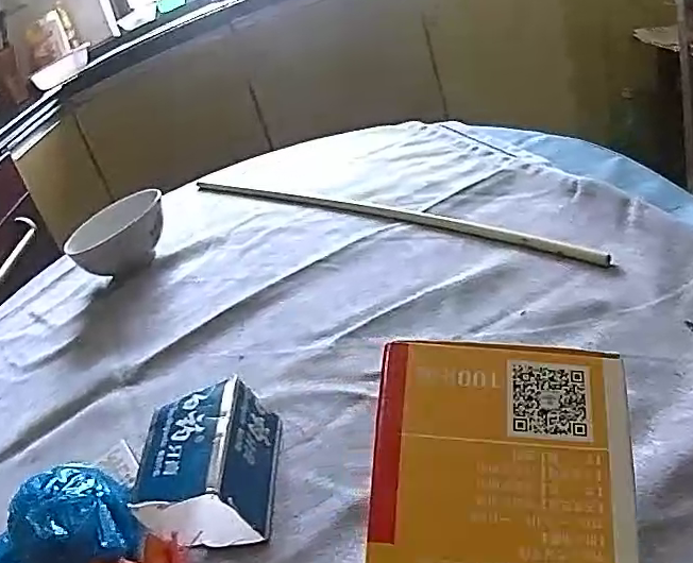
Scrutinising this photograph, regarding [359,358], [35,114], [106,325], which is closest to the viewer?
[359,358]

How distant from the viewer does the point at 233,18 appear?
4.726 ft

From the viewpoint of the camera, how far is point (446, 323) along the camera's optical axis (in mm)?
409

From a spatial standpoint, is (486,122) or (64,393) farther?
(486,122)

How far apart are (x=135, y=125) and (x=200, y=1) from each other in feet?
2.007

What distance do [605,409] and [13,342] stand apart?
0.694 meters

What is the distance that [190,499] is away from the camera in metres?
0.299

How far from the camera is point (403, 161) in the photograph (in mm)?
662

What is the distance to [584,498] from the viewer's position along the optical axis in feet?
0.326

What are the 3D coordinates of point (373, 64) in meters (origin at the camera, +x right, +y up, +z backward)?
(0.043, 0.518, -1.500)

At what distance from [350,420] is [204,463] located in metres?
0.090

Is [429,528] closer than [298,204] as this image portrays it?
Yes

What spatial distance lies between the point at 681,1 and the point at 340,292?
2.627ft

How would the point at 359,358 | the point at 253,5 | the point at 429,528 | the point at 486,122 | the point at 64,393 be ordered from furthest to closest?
the point at 486,122 > the point at 253,5 > the point at 64,393 > the point at 359,358 > the point at 429,528

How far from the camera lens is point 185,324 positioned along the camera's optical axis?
0.529 meters

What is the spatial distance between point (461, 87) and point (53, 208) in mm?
959

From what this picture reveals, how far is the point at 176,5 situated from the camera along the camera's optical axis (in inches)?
76.47

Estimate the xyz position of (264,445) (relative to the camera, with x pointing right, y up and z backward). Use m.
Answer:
(-0.047, -0.088, -0.353)

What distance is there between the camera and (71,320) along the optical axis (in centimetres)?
63.8

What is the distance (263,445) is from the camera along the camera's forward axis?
350mm

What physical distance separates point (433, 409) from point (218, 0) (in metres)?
1.839

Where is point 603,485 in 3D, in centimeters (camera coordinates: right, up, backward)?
(4.3, -3.4, -10.1)

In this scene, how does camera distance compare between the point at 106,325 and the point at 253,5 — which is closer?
the point at 106,325
